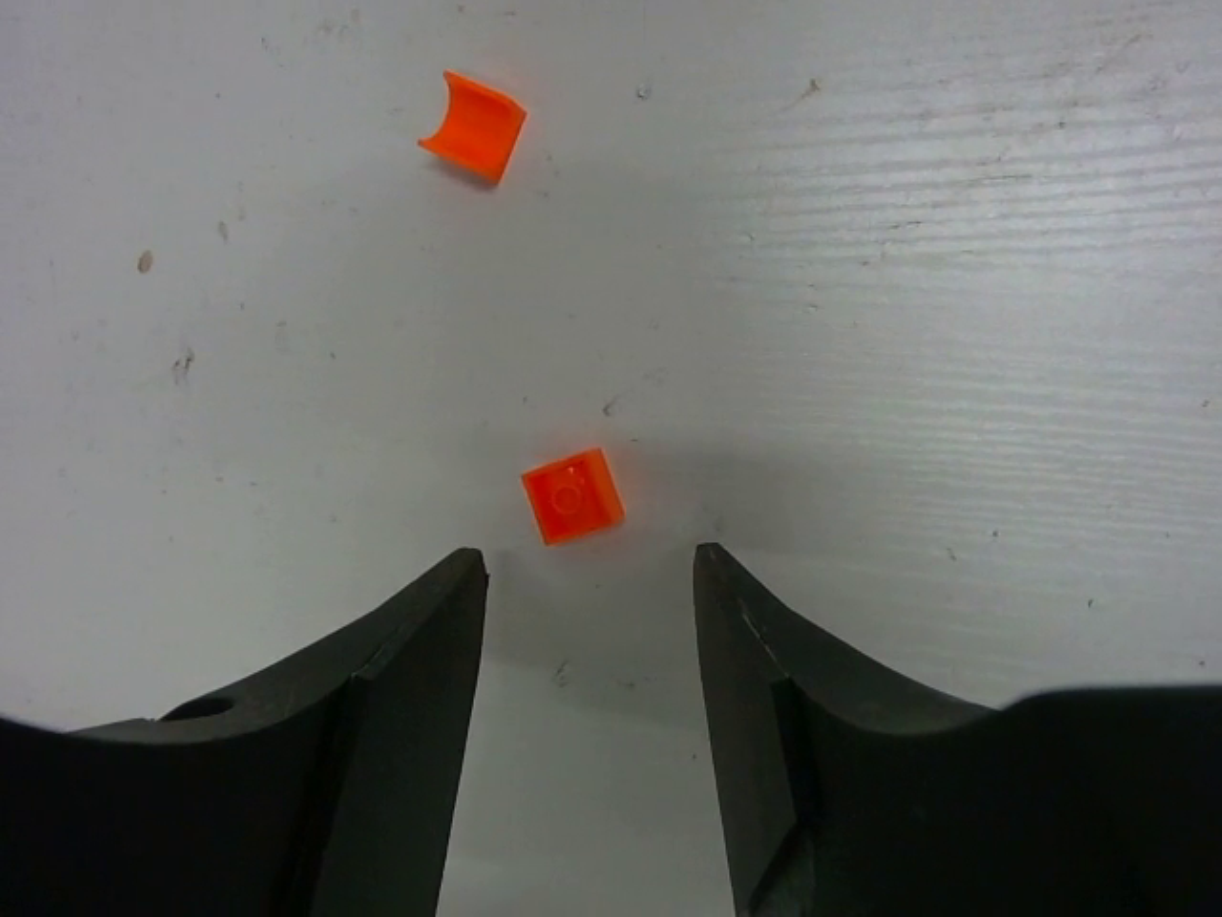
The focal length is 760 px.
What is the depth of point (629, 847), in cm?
17.0
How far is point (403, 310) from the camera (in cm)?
16.9
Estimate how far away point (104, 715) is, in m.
0.207
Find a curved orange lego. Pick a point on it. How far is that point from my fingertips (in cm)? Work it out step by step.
Where the fingertips would meet: pixel (588, 562), depth ≈ 14.9 cm
Curved orange lego: pixel (478, 134), depth ≈ 15.6 cm
Forward = object depth - fingertip depth = 15.6 - 14.9 = 0.7 cm
Right of the fingertips ≈ -2.3 cm
Down from the fingertips ≈ -8.8 cm
Straight-line distance = √(forward² + right² + down²) = √(0.7² + (-2.3)² + (-8.8)²) = 9.1 cm
